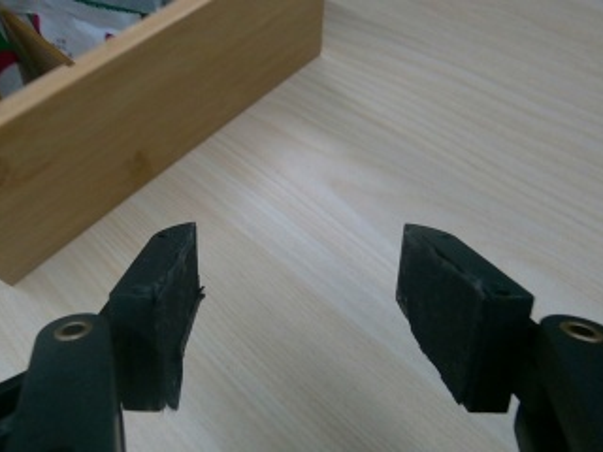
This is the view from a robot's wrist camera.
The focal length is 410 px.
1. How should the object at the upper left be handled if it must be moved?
It should be gripped firmly by its side wall and kept level so that its contents do not spill.
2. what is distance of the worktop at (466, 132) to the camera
24.0 cm.
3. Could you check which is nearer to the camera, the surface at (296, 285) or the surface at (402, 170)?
The surface at (296, 285).
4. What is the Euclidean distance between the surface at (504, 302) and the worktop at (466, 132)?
19.1 cm.
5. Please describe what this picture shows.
Two dark gripper fingers are held open above a pale wood-grain surface, with part of a wooden box holding some packets at the upper left.
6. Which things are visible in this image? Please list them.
Gripper fingers, wooden box, packets, wood-grain surface
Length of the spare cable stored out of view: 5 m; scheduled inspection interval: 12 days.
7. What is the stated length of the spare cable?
5 m
